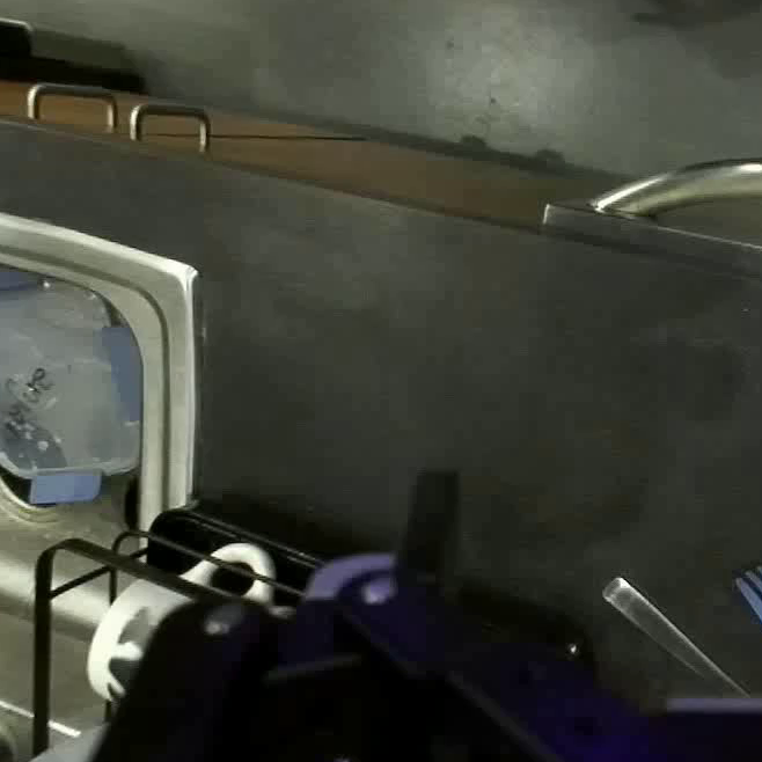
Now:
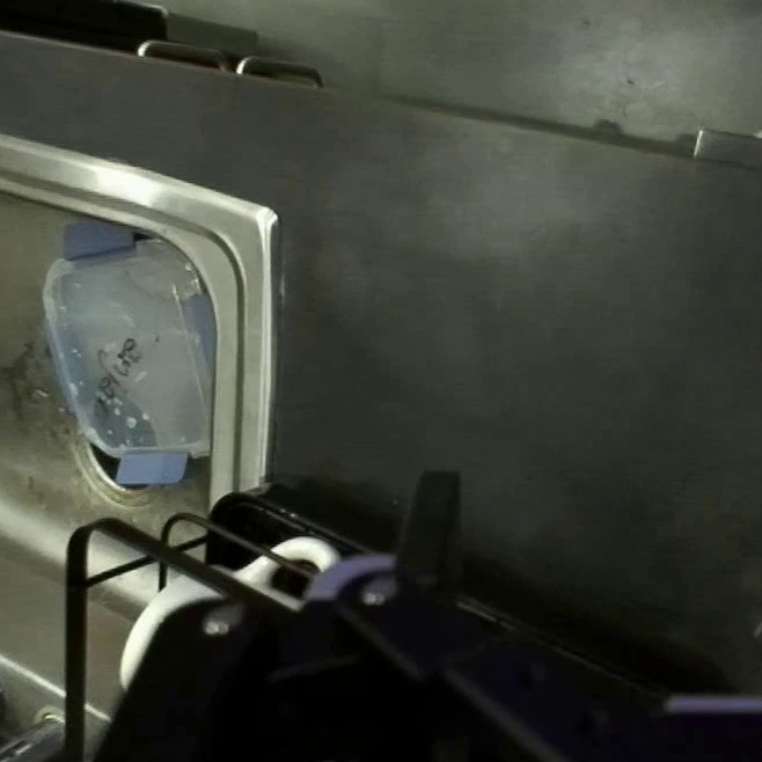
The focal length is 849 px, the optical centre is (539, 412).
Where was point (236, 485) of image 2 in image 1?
[166, 501]
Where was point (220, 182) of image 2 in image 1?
[141, 242]
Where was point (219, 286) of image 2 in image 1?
[142, 329]
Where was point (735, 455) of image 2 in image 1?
[584, 459]
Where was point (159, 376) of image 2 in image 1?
[69, 402]
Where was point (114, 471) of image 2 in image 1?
[24, 492]
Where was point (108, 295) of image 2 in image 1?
[15, 329]
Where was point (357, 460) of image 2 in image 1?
[276, 475]
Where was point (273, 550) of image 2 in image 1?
[213, 555]
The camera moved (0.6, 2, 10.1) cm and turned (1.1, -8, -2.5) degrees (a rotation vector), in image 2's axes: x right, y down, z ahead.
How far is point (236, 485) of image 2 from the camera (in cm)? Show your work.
Same point in image 1: (166, 501)
Lens distortion: small
With the camera's turn undone = (166, 501) rotated by (-1.1, 8, 2.5) degrees = (296, 500)
Shift in x = 296 - 236 = 60 px
Pixels from centre = 296 - 539 = -243 px
Depth = (focal length * move right - pixels from centre * move ahead) / shift = (849 * 0.6 - (-243) * 10.1) / 60 = (509.4 - (-2454.3)) / 60 = 2963.7 / 60 = 49.4 cm
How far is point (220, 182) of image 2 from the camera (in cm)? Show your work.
Same point in image 1: (141, 242)
Lens distortion: small
With the camera's turn undone = (141, 242) rotated by (-1.1, 8, 2.5) degrees = (286, 254)
Shift in y = 254 - 182 = 72 px
Pixels from centre = 254 - 412 = -158 px
Depth = (focal length * move down - pixels from centre * move ahead) / shift = (849 * 2 - (-158) * 10.1) / 72 = (1698 - (-1595.8)) / 72 = 3293.8 / 72 = 45.7 cm
